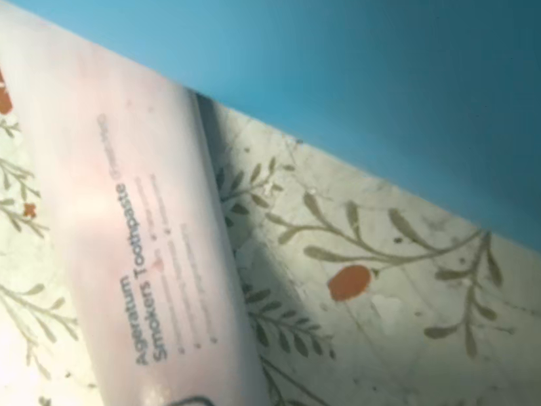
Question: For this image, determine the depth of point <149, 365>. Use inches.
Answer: approximately 3.3 inches

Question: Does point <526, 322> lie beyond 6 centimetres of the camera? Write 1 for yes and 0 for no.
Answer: 1

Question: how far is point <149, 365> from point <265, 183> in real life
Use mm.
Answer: approximately 50 millimetres

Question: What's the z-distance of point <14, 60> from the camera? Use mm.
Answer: approximately 93 millimetres

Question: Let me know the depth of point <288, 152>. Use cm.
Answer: approximately 11.4 centimetres

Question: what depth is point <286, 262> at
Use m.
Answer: approximately 0.111 metres

